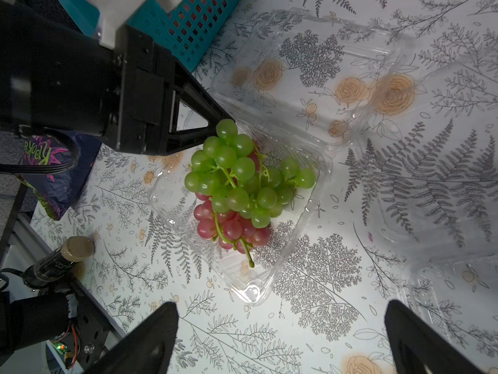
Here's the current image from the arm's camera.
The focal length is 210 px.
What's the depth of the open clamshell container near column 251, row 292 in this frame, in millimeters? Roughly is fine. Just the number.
235
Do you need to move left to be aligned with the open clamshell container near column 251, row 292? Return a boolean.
true
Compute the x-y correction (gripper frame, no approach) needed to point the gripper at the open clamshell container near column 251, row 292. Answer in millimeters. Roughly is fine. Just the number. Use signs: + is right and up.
[-31, -110]
